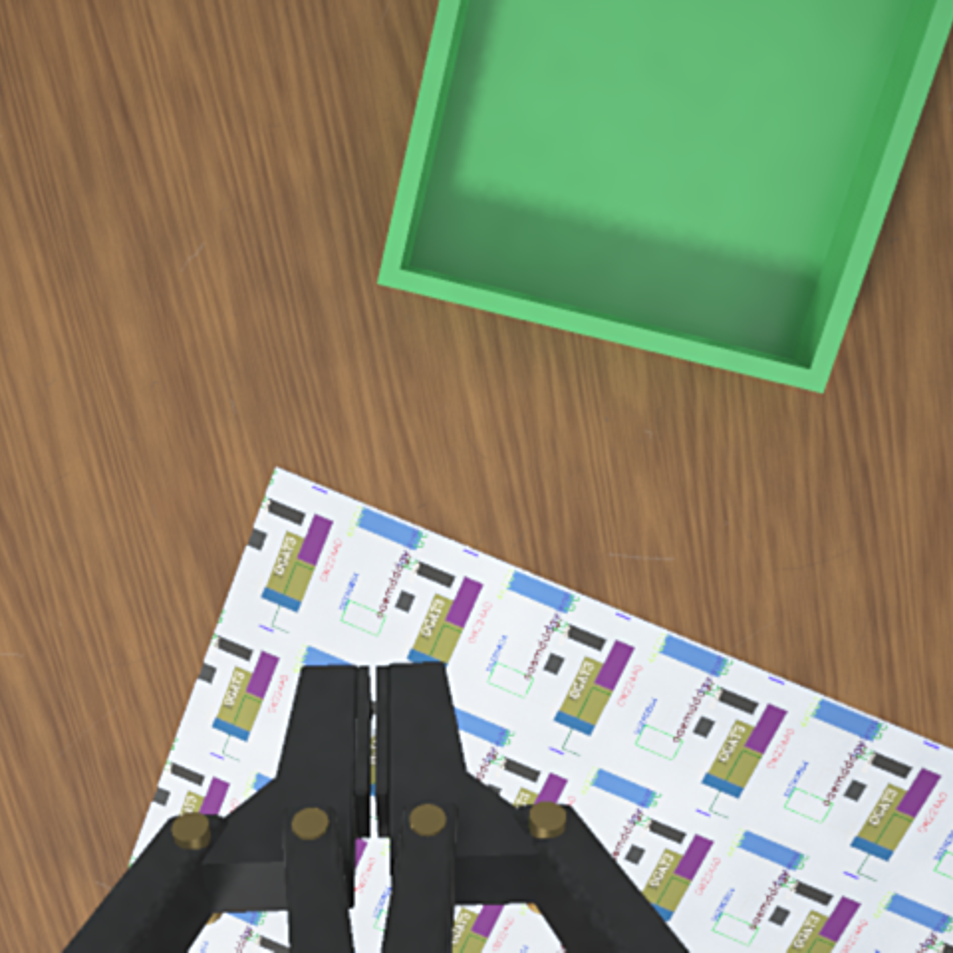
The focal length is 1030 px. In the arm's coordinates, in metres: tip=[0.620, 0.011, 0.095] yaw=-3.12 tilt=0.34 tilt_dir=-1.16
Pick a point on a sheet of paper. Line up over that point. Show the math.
Sheet of paper: pixel (626, 741)
Spot straight below the gripper: (459, 442)
Error right in the picture ≈ 0.056 m
Error up in the picture ≈ -0.104 m
Picture right, in the arm's axes = (cos(yaw), sin(yaw)) = (cos(-3.12), sin(-3.12)) = (-1.000, -0.022)
Picture up, in the arm's axes = (-sin(yaw), cos(yaw)) = (0.022, -1.000)
Move = error right · picture right + error up · picture up = 0.056 · (-1.000, -0.022) + (-0.104) · (0.022, -1.000) = (-0.058, 0.103) m
Goal = tip + move = (0.620, 0.011) + (-0.058, 0.103) = (0.562, 0.114) m
Distance to move = √((-0.058)² + 0.103²) = 0.118 m
Lined up before the move (within 0.02 m)? 0.118 ≥ 0.02, so no
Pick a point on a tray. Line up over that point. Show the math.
Tray: pixel (664, 167)
Spot straight below the gripper: (459, 442)
Error right in the picture ≈ 0.062 m
Error up in the picture ≈ 0.084 m
Picture right, in the arm's axes = (cos(yaw), sin(yaw)) = (cos(-3.12), sin(-3.12)) = (-1.000, -0.022)
Picture up, in the arm's axes = (-sin(yaw), cos(yaw)) = (0.022, -1.000)
Move = error right · picture right + error up · picture up = 0.062 · (-1.000, -0.022) + 0.084 · (0.022, -1.000) = (-0.060, -0.085) m
Goal = tip + move = (0.620, 0.011) + (-0.060, -0.085) = (0.560, -0.074) m
Distance to move = √((-0.060)² + (-0.085)²) = 0.104 m
Lined up before the move (within 0.02 m)? 0.104 ≥ 0.02, so no
